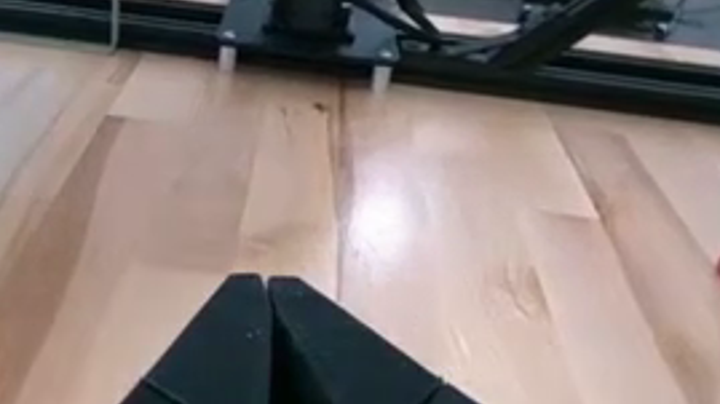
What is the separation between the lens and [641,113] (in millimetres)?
640

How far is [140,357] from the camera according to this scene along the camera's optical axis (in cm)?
32.1

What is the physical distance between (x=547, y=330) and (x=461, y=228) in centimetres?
8.2

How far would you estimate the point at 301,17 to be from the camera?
0.61 metres

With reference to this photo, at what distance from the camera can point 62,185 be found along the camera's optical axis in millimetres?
422

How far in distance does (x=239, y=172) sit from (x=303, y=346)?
1.271 feet

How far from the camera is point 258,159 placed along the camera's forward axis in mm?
483

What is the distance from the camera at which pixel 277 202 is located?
44.4 centimetres

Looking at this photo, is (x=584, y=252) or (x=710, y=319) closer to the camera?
(x=710, y=319)

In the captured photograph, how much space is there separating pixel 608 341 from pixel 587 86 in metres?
0.28

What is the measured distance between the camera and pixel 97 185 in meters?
0.43

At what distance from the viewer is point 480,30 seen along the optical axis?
0.71 meters

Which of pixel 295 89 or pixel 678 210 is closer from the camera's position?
pixel 678 210

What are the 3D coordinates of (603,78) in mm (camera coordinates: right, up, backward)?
(163, 86, -638)

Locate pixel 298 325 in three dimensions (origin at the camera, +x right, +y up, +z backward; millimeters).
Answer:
(-7, -13, -90)

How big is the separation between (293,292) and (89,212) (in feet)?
1.07

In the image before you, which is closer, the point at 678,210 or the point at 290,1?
the point at 678,210

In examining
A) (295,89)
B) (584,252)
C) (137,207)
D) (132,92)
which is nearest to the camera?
(137,207)

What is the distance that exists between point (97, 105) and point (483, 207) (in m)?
0.23

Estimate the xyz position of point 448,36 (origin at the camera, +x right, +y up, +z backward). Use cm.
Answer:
(6.1, 12.2, -65.4)

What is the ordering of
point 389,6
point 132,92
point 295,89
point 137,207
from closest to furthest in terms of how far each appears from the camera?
point 137,207
point 132,92
point 295,89
point 389,6

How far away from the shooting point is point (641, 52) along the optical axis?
70.7 cm

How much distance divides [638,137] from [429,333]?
0.29 m
